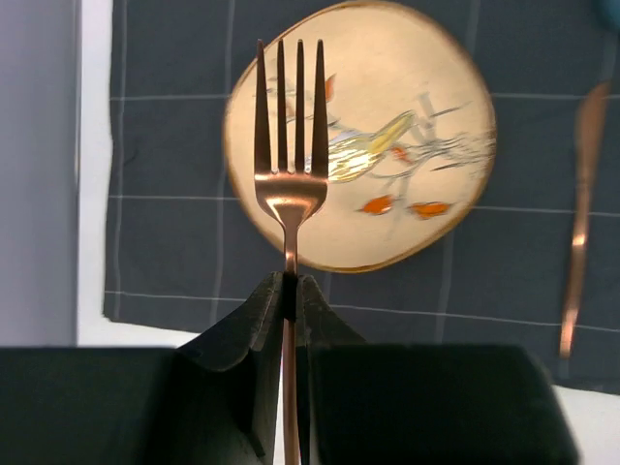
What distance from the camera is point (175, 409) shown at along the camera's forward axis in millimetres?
31

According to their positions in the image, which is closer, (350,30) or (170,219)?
(350,30)

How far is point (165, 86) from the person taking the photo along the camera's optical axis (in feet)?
1.079

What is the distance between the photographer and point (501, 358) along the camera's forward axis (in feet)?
0.112

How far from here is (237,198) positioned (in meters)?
0.324

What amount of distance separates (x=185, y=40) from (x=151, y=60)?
0.036 m

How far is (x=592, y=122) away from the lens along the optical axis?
0.913 ft

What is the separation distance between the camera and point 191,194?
332 millimetres

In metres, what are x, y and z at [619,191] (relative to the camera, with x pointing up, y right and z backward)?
(0.035, 0.234, -0.280)

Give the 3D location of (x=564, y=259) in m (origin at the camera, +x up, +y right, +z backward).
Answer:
(-0.016, 0.200, -0.290)

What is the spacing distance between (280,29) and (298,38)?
0.027 metres

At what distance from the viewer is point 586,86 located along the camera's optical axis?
277 mm

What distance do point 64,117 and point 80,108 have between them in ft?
0.127

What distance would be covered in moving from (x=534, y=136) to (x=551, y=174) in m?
0.033

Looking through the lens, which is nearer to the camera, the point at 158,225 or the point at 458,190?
the point at 458,190

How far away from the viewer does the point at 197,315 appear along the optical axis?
1.119 feet

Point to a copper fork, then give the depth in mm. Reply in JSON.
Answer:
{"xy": [291, 198], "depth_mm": 138}
